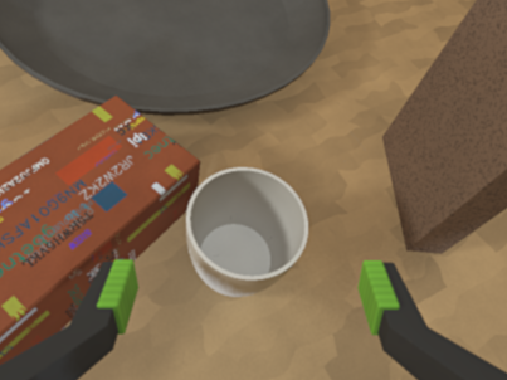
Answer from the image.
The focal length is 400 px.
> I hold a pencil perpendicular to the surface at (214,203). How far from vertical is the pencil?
82 deg.
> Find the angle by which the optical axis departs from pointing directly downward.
32 deg.
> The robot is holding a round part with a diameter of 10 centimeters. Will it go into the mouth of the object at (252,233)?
No.
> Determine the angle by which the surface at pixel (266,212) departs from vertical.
10 deg.
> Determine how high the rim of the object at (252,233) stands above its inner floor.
4 centimeters.
